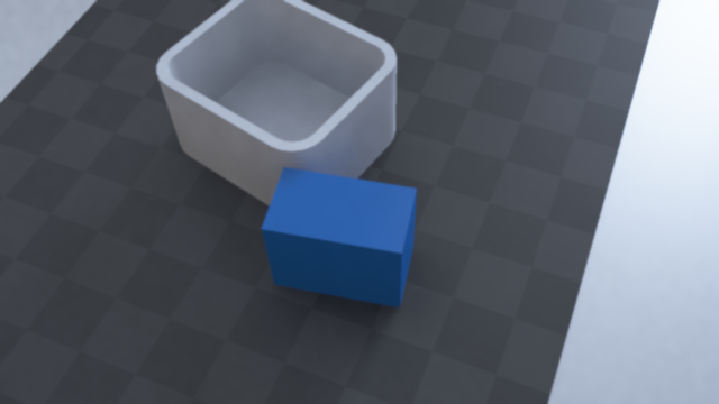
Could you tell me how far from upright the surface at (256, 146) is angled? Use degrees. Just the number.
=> 0
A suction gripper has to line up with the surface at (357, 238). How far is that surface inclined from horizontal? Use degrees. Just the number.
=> 0
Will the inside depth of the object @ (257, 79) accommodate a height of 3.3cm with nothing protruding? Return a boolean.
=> True
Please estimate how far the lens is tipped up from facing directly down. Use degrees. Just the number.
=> 36
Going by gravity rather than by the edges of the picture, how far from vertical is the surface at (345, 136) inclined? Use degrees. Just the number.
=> 0
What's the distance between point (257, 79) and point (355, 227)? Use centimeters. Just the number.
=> 18.1
